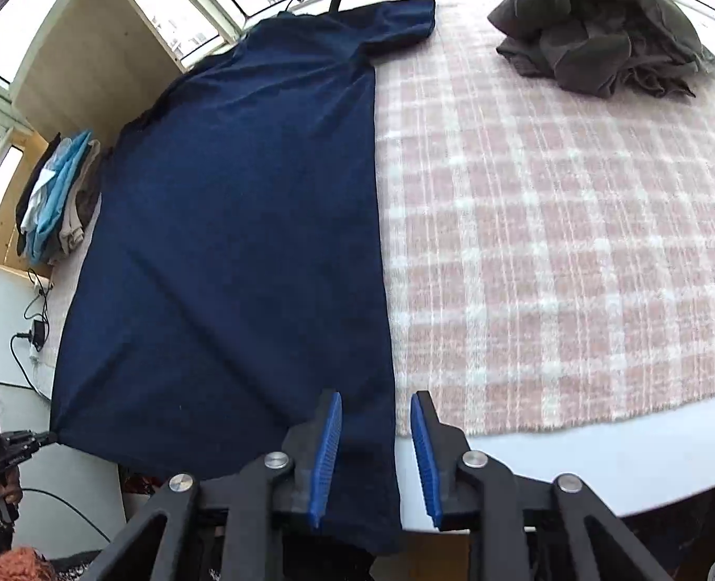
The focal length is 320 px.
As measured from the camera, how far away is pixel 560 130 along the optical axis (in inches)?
7.08

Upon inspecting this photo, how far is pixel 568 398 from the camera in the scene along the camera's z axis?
0.14 meters

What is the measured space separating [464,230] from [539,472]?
0.489ft

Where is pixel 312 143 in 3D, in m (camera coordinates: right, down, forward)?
(-0.039, -0.125, 0.251)

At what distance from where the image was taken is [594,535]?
0.130ft

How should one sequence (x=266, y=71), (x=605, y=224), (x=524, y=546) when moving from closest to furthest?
(x=524, y=546)
(x=605, y=224)
(x=266, y=71)

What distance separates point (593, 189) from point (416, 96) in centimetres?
15.9

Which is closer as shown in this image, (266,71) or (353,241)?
(353,241)

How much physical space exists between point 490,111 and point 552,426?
22.1 cm

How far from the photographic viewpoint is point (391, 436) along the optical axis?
16.3 cm

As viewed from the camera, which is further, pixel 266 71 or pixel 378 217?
pixel 266 71

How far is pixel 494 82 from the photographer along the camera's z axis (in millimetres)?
211

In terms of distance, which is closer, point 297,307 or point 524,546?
point 524,546

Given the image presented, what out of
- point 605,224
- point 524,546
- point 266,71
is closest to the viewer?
point 524,546

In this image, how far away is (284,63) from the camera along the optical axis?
315 millimetres

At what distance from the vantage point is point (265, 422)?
19.2cm

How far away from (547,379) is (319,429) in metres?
0.12

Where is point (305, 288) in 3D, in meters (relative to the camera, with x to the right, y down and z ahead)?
(-0.034, -0.002, 0.209)

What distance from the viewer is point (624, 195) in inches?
5.96

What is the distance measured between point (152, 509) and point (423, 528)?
0.497ft

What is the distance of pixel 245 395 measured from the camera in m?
0.20

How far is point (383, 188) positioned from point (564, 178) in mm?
125

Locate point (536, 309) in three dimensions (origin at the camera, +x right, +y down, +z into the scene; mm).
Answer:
(99, 9, 158)
